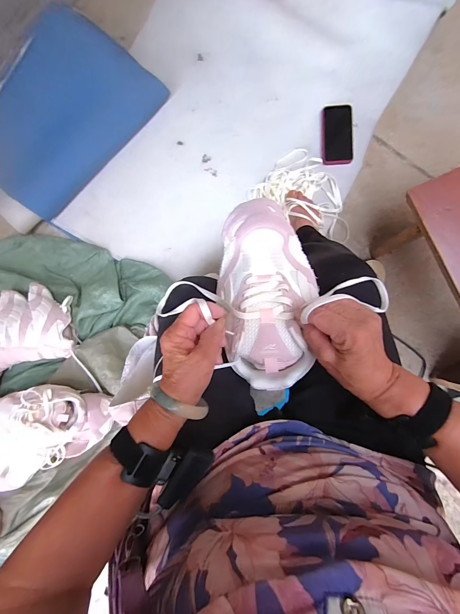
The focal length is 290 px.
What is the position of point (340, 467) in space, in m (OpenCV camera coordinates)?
(0.114, 0.166, 0.296)

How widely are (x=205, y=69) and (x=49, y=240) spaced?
2.264 ft

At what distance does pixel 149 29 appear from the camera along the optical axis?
2.795ft

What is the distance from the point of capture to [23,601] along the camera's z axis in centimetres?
21.3

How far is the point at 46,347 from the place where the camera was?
721 mm

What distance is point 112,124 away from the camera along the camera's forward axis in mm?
878

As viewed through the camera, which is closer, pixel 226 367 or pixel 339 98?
pixel 226 367

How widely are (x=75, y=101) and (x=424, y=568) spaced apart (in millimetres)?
1133

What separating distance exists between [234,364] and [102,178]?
0.767 metres

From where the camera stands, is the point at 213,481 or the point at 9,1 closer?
the point at 213,481

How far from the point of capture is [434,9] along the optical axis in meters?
0.710

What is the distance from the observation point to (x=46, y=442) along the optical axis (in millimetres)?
705

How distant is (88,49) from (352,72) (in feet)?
2.335

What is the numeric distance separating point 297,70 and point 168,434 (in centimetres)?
100.5

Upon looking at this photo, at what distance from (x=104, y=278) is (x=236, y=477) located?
2.178ft

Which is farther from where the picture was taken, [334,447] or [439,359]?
[439,359]

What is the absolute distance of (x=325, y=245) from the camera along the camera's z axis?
50.4 cm

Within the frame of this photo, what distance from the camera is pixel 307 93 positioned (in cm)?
81.7

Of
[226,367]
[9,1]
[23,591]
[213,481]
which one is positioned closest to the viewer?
[23,591]

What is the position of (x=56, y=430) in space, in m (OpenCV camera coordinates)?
(-0.402, 0.287, 0.663)

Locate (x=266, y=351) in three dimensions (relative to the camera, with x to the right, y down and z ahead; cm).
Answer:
(4.4, 5.3, 33.8)

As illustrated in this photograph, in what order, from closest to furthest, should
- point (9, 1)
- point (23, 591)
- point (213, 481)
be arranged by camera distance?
point (23, 591)
point (213, 481)
point (9, 1)

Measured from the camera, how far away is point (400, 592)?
174 millimetres
